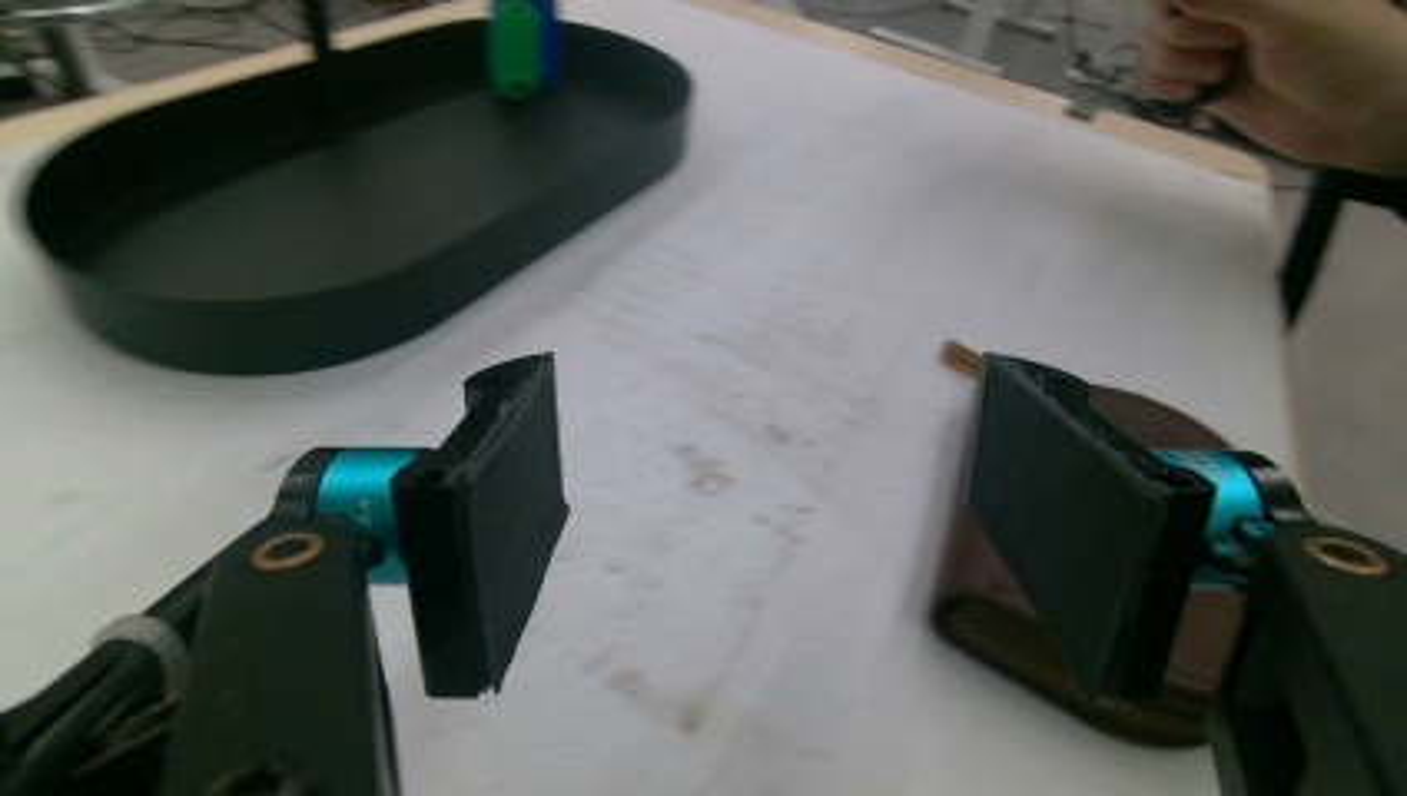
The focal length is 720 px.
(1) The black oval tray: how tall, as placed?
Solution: Approx. 2.9 cm.
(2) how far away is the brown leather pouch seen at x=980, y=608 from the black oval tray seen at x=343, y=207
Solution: Approx. 28.2 cm.
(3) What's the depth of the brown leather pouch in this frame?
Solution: Approx. 17.3 cm.
